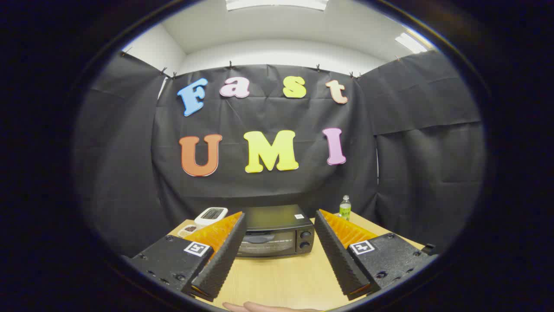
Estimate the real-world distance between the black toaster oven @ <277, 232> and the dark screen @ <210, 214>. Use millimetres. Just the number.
358
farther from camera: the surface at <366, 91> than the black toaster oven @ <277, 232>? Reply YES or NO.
YES.
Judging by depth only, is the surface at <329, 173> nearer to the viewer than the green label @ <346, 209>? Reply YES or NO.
NO.
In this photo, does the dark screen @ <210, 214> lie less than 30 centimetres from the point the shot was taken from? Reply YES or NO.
NO.
